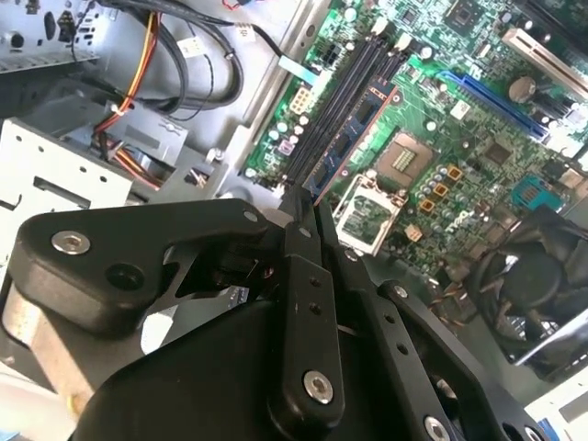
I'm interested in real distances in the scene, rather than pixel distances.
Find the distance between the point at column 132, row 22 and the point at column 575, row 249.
36.7 centimetres
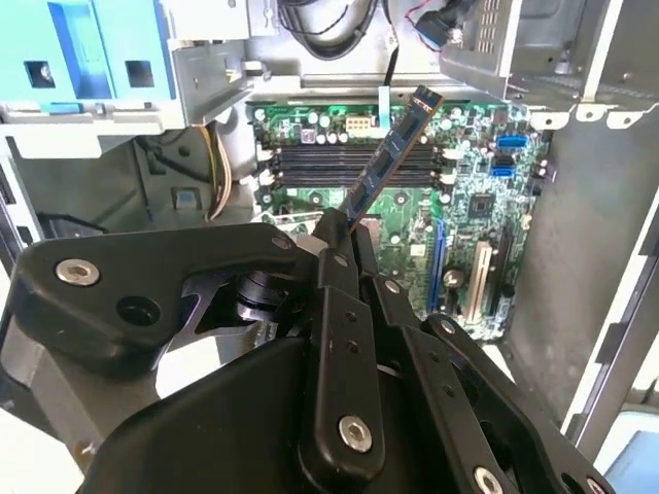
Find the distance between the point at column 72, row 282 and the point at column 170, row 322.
1.7 centimetres
